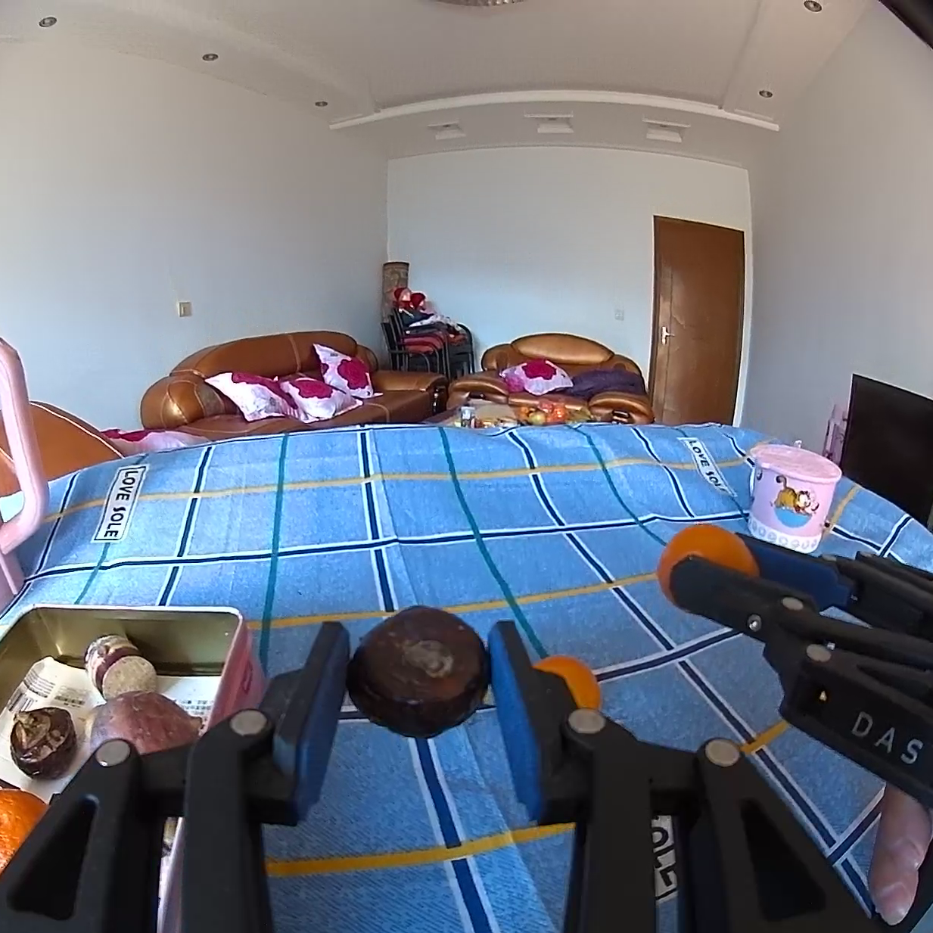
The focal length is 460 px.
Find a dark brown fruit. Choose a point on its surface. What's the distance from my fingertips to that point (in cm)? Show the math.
Where the fingertips would meet: at (416, 638), depth ~ 13.1 cm
Dark brown fruit: at (420, 670), depth ~ 11.1 cm
Ahead = object depth - fingertip depth = 11.1 - 13.1 = -2.0 cm
Right of the fingertips ~ 0.1 cm
Down from the fingertips ~ 0.3 cm
Distance = sqrt(ahead**2 + right**2 + down**2) = sqrt((-2.0)**2 + 0.1**2 + 0.3**2) = 2.0 cm
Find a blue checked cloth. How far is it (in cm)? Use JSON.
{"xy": [415, 872], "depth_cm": 13.2}
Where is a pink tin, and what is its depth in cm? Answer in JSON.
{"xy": [794, 483], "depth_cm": 31.8}
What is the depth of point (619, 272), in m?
3.456
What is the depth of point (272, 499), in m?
0.381
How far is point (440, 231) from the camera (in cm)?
390.5
